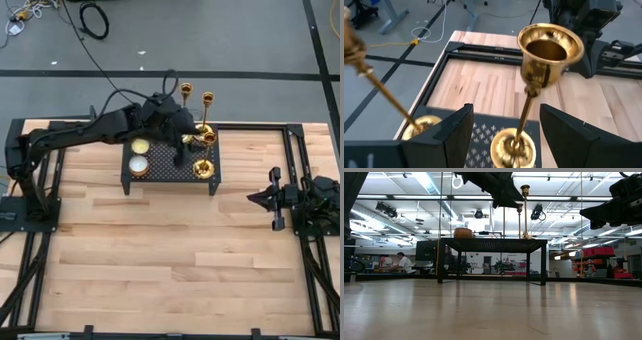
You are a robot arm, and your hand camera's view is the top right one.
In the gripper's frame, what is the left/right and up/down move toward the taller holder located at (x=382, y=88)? Left by 0.112 m, then up by 0.006 m
